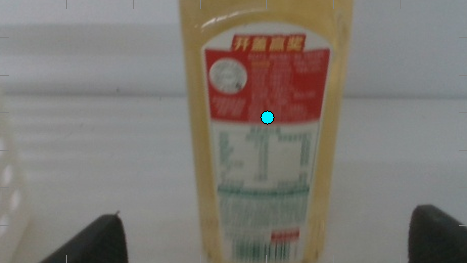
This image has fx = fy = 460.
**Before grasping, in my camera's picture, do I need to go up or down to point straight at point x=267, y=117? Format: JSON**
{"answer": "up"}

